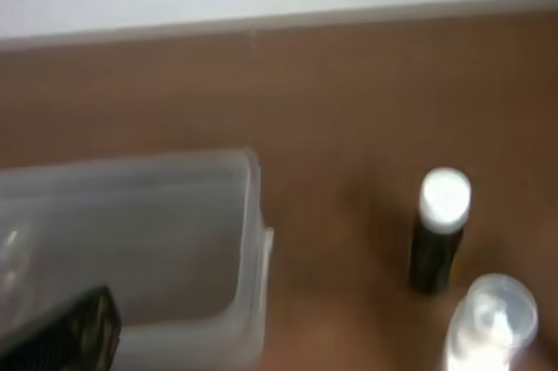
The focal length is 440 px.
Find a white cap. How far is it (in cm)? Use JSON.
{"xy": [445, 190], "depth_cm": 26.5}
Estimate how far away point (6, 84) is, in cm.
57.7
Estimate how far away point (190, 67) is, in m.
0.565
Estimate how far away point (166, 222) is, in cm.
37.5
